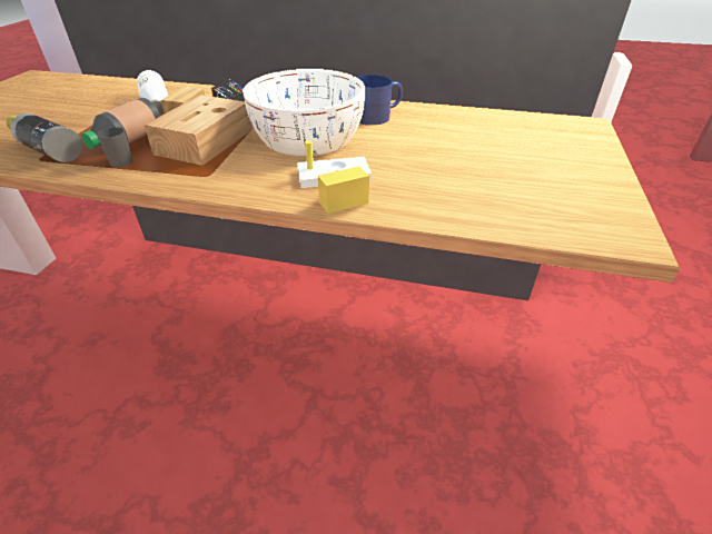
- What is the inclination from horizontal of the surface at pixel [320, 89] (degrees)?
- 81°
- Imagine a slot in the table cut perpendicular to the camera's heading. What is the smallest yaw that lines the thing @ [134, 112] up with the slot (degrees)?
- 62°
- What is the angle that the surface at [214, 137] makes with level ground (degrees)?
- 90°
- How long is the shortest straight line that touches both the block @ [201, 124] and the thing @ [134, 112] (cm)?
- 4.7 centimetres
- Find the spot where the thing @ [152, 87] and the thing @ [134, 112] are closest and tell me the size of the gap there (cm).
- 3.0 centimetres
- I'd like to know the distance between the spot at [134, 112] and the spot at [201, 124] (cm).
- 15.9 centimetres
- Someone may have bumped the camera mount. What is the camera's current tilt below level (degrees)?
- 40°
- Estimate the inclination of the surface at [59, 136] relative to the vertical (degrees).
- 1°
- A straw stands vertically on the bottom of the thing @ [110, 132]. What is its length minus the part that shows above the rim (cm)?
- 5.0 centimetres
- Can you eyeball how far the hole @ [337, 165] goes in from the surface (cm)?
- 0.9 centimetres
